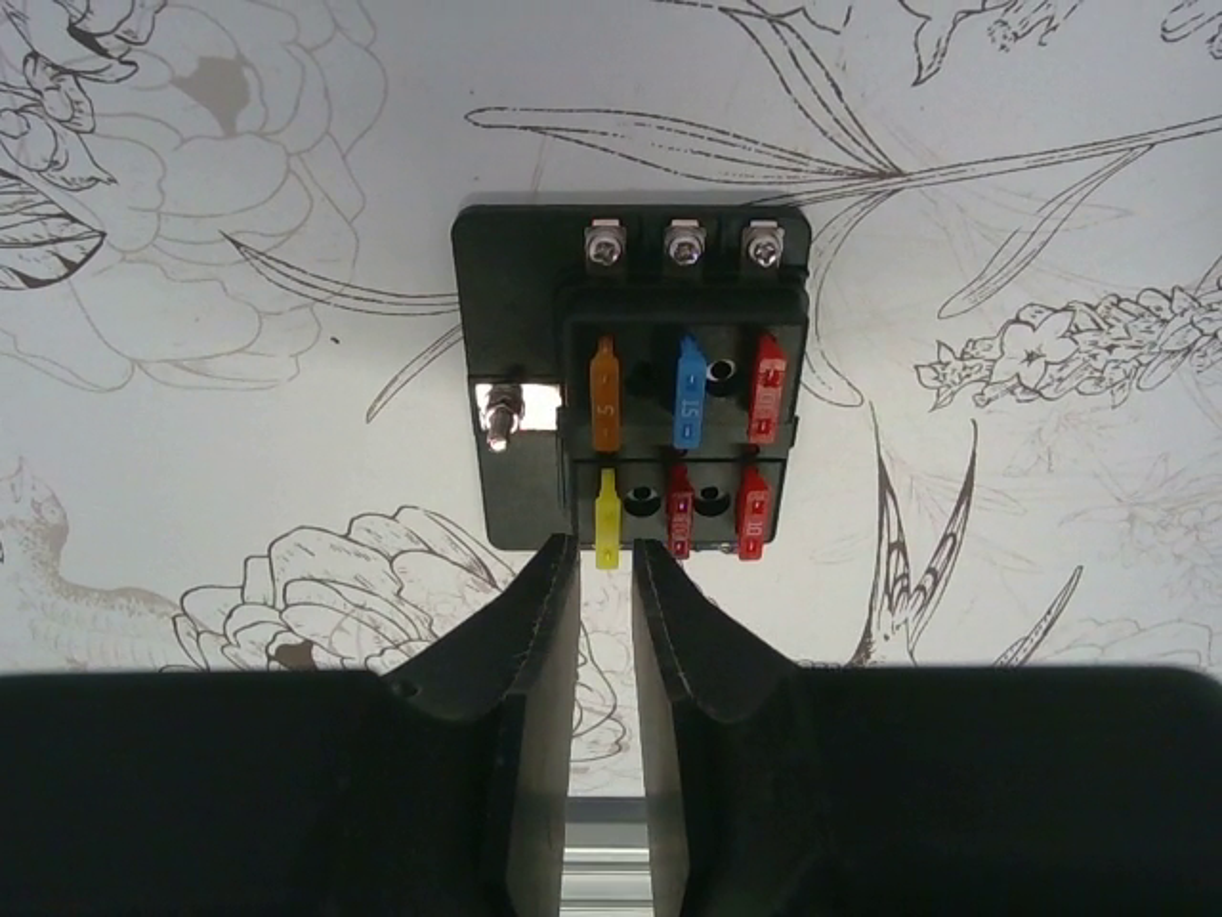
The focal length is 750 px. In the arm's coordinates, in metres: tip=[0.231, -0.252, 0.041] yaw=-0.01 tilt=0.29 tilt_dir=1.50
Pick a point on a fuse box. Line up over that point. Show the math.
Fuse box: at (634, 335)
Going straight down, the gripper lands at: (581, 516)
Error right in the image ≈ 0.011 m
Error up in the image ≈ 0.039 m
Image right, in the arm's axes = (cos(yaw), sin(yaw)) = (cos(-0.01), sin(-0.01)) = (1.000, -0.010)
Image up, in the arm's axes = (-sin(yaw), cos(yaw)) = (0.010, 1.000)
Move = error right × image right + error up × image up = 0.011 × (1.000, -0.010) + 0.039 × (0.010, 1.000) = (0.011, 0.039) m
New position = tip + move = (0.231, -0.252) + (0.011, 0.039) = (0.242, -0.213) m
Length of the move = √(0.011² + 0.039²) = 0.041 m
Lined up before moving (within 0.02 m)? 0.041 ≥ 0.02, so no
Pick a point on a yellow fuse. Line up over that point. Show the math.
Yellow fuse: at (608, 501)
Going straight down, the gripper lands at: (581, 516)
Error right in the image ≈ 0.005 m
Error up in the image ≈ 0.005 m
Image right, in the arm's axes = (cos(yaw), sin(yaw)) = (cos(-0.01), sin(-0.01)) = (1.000, -0.010)
Image up, in the arm's axes = (-sin(yaw), cos(yaw)) = (0.010, 1.000)
Move = error right × image right + error up × image up = 0.005 × (1.000, -0.010) + 0.005 × (0.010, 1.000) = (0.005, 0.005) m
New position = tip + move = (0.231, -0.252) + (0.005, 0.005) = (0.236, -0.247) m
Length of the move = √(0.005² + 0.005²) = 0.007 m
Lined up before moving (within 0.02 m)? 0.007 < 0.02, so yes
